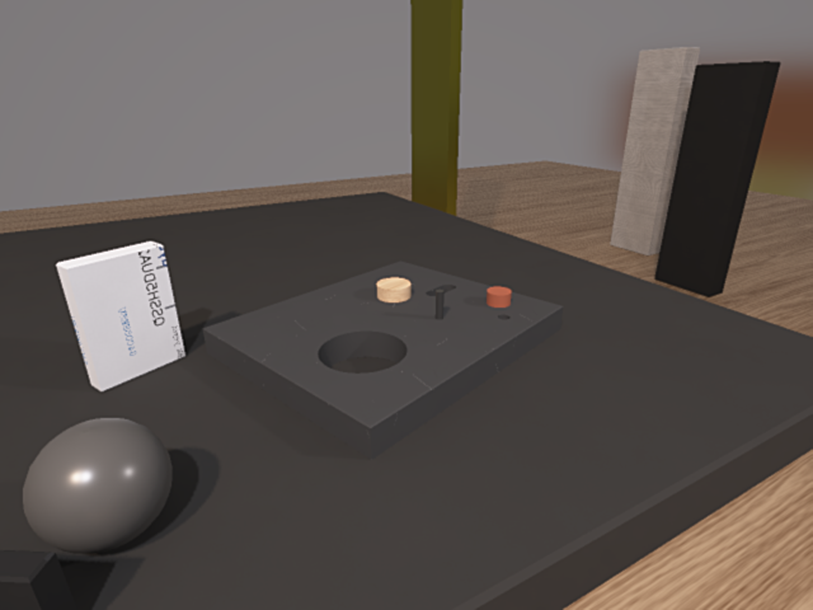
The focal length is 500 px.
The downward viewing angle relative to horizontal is 23°.
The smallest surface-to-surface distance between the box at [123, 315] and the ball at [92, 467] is 7.8 cm.
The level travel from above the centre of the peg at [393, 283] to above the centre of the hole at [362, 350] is 7.3 cm.
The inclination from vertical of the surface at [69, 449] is 69°.
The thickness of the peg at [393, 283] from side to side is 2.1 cm.
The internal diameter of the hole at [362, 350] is 4.4 cm.
